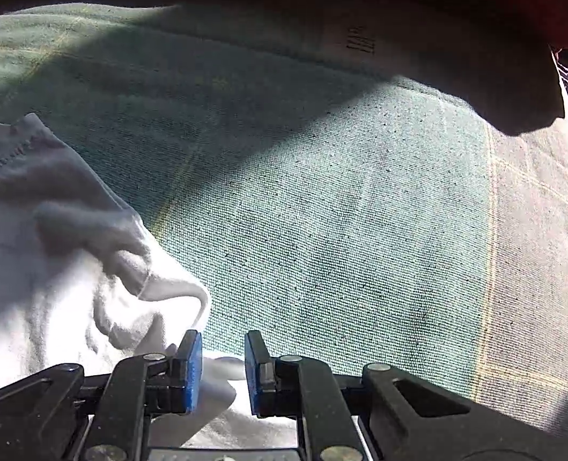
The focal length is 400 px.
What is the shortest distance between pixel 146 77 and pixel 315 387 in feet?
0.811

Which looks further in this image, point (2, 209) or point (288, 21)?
point (288, 21)

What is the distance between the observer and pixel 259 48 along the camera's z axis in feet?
0.918

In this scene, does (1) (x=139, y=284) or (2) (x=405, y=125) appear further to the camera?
(2) (x=405, y=125)

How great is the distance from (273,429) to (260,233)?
3.97 inches

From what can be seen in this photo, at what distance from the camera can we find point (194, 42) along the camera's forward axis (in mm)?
277

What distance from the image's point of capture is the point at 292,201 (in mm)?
222

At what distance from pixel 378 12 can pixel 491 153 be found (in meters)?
0.168

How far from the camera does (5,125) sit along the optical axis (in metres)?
0.217

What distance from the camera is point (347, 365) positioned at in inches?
7.29

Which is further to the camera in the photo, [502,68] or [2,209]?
[502,68]

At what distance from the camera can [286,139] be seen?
9.53 inches

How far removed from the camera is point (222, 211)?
0.215m

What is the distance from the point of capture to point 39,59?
256 mm

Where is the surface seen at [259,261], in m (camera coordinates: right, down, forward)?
(-0.013, 0.016, 0.204)

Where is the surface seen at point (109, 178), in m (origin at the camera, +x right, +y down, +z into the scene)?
(-0.101, -0.032, 0.216)

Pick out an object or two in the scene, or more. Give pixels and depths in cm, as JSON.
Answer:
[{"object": "green bed", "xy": [346, 213], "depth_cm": 22.4}]

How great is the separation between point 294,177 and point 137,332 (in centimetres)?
12.2
